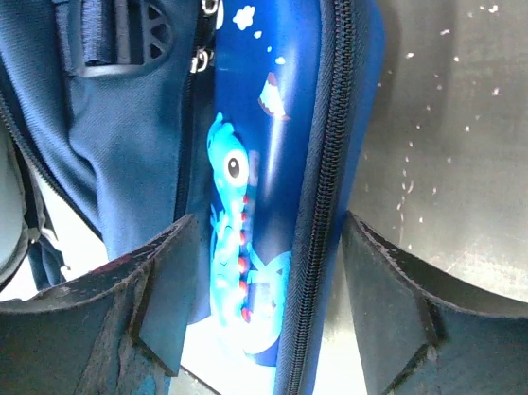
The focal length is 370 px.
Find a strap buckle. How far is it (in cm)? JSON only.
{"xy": [120, 35], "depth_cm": 14.2}
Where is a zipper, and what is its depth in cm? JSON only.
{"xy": [202, 60], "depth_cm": 16.5}
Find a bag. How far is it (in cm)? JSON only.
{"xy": [98, 41], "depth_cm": 14.0}
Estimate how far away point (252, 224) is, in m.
0.144
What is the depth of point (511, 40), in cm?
12.9
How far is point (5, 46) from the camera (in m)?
0.143
